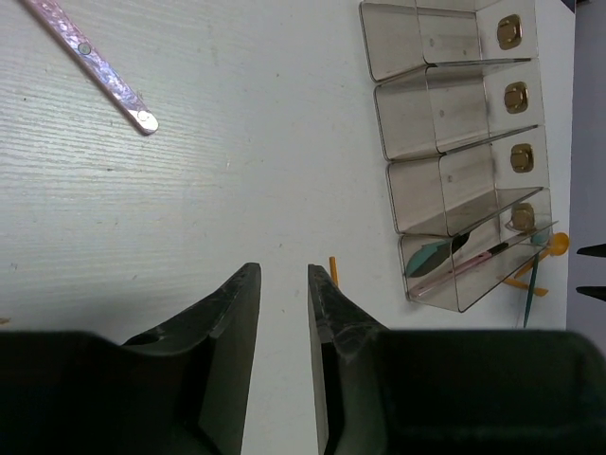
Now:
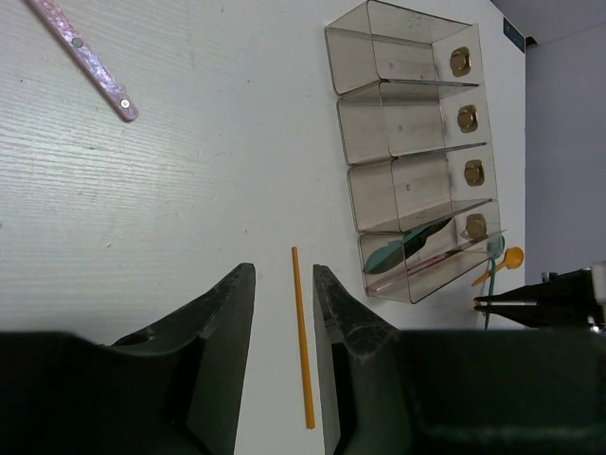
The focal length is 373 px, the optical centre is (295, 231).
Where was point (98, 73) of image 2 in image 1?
[111, 83]
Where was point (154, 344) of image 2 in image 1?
on the gripper
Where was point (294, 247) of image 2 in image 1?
[331, 258]
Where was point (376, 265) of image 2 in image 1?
[417, 268]
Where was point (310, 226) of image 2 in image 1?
[347, 232]
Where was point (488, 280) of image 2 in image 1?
[530, 272]
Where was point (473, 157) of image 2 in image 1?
[522, 141]
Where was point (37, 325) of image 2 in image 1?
hidden
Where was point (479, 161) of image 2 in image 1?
[528, 145]
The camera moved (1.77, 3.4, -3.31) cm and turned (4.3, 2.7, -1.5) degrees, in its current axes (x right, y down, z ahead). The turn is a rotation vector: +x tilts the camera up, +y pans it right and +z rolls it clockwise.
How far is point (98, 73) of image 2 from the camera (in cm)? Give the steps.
Match in image 1: (111, 83)
Lens distortion: small
With the camera's turn undone = (111, 83) rotated by (-4.3, -2.7, 1.5) degrees = (98, 106)
Parallax in y = 106 - 73 = 33 px
Pixels from centre = 106 - 231 = -125 px
Depth = (focal length * move down - pixels from centre * move ahead) / parallax = (373 * 3.4 - (-125) * (-3.31)) / 33 = (1268.2 - 413.75) / 33 = 854.45 / 33 = 25.9 cm
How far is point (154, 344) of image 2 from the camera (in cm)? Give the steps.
Match in image 1: it moves with the camera, so can't triangulate
Depth by eye ~ 7.0 cm
